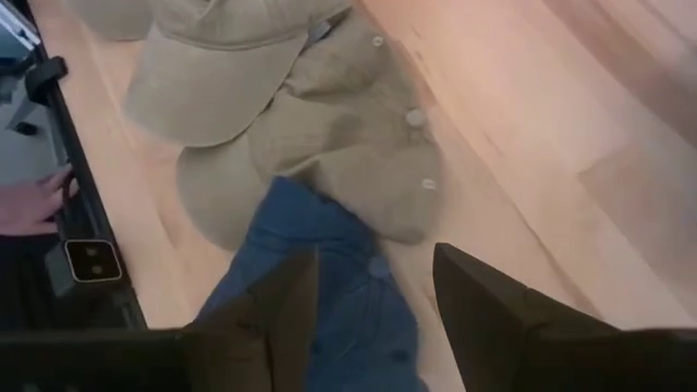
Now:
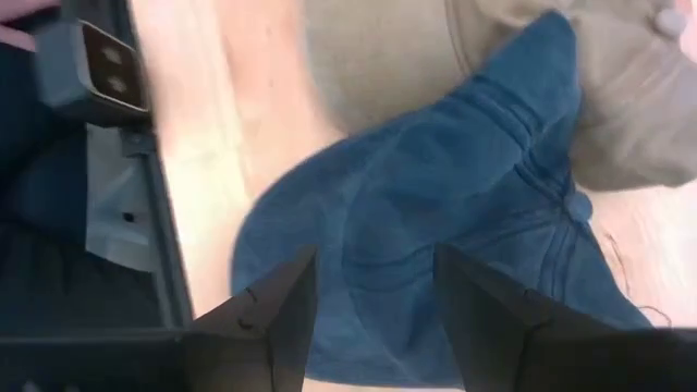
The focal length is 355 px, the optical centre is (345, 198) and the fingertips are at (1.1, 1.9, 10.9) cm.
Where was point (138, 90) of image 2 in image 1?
[115, 265]
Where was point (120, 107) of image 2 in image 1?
[101, 283]
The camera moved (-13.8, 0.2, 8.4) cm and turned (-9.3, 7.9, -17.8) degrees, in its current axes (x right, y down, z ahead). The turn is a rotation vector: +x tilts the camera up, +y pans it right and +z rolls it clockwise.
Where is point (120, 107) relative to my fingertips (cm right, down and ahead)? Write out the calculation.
Match in image 1: (101, 283)
Lens distortion: small
Without the rotation = (101, 283) rotated by (9.3, -7.9, 17.8) degrees = (17, 137)
Parallax in x = 17 - 120 = -103 px
Pixels from centre = 17 - 345 = -328 px
Depth = (focal length * move right - pixels from centre * move ahead) / parallax = (355 * (-13.8) - (-328) * 8.4) / (-103) = (-4899 - (-2755.2)) / (-103) = -2143.8 / (-103) = 20.8 cm
Right of the camera ~ -13.4 cm
Down from the camera ~ -5.4 cm
Offset = (right, down, depth) - fingertips = (-13.4, -5.4, 20.8) - (1.1, 1.9, 10.9) = (-14.5, -7.3, 9.9) cm
Would the fingertips close on that exact spot? no
